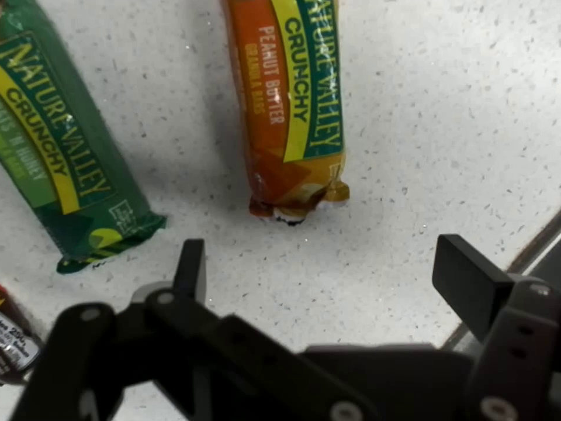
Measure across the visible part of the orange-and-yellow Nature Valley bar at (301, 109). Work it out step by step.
Real size: about 3.8 cm
Opposite edges: (241, 113), (342, 107)
Size in pixels = sqrt((342 - 241)^2 + (113 - 107)^2) = 101 px
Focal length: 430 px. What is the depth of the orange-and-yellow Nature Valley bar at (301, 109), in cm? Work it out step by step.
Distance = focal length * real size / size in pixels = 430 * 3.8 / 101 = 16.2 cm
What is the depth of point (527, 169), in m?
0.204
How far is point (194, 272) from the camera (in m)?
0.130
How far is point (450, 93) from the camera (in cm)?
18.6
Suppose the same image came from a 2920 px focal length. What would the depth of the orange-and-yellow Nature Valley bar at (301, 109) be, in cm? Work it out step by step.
Distance = focal length * real size / size in pixels = 2920 * 3.8 / 101 = 109.9 cm
